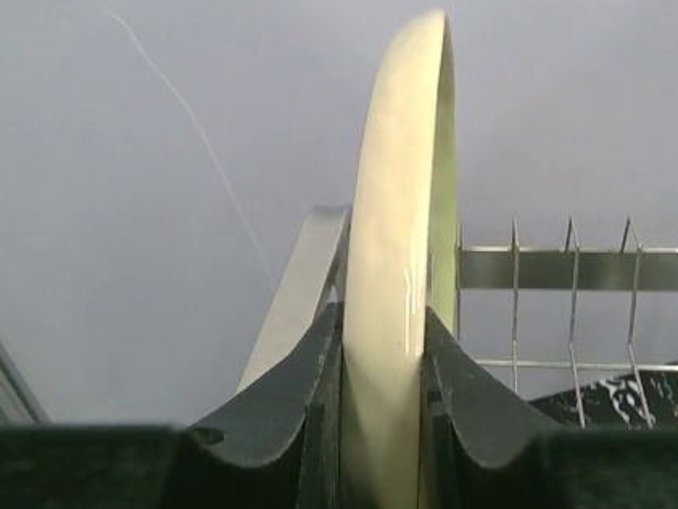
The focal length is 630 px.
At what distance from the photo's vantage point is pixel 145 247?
1.627 ft

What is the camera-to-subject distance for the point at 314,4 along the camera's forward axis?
0.409m

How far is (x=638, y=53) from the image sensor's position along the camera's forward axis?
47.0 centimetres

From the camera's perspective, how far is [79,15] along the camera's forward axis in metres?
0.391

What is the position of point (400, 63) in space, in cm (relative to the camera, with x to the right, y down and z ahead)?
(1.2, -3.8, 12.5)

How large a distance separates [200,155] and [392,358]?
0.379 meters

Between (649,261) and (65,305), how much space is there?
1.407 ft

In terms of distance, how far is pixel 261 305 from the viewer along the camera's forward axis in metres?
0.551

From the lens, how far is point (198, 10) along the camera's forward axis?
1.311 feet

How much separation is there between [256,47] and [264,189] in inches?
4.28

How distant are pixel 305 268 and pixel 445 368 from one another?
0.549 feet

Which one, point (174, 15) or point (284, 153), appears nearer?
point (174, 15)

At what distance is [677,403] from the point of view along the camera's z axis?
66.6 cm

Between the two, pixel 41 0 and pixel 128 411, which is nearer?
pixel 41 0

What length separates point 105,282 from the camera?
20.03 inches

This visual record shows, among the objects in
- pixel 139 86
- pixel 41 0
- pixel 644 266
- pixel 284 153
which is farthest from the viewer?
pixel 284 153

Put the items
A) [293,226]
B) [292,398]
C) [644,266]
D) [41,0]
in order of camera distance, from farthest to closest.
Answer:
[293,226], [41,0], [644,266], [292,398]

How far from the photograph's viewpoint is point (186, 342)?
561 millimetres

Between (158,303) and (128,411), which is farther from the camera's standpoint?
(128,411)

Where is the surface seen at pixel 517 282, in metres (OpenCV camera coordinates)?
(0.100, 0.016, 0.345)

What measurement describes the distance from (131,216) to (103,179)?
34mm

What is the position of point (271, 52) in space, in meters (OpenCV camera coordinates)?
(-0.045, -0.136, 0.423)

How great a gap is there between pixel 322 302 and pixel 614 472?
21.8cm
